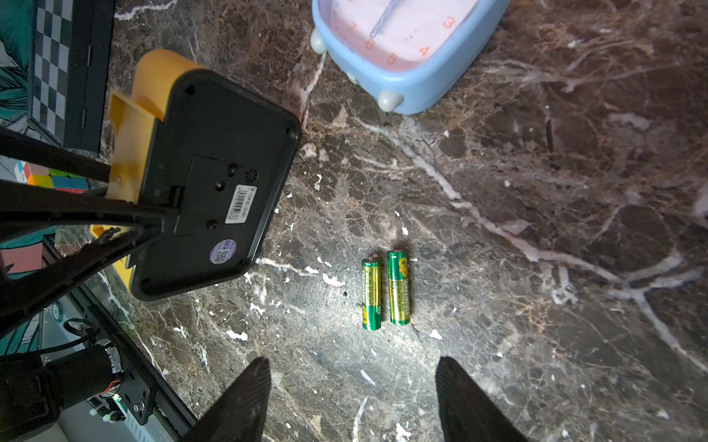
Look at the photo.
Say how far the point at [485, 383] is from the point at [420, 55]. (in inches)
Around 7.4 in, point to point.
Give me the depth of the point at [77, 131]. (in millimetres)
335 mm, roughly.
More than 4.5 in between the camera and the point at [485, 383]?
Yes
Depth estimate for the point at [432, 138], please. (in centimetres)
It's 16.4 cm away.
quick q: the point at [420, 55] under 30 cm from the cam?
Yes
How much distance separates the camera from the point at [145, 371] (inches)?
Roughly 13.6 in from the viewpoint.
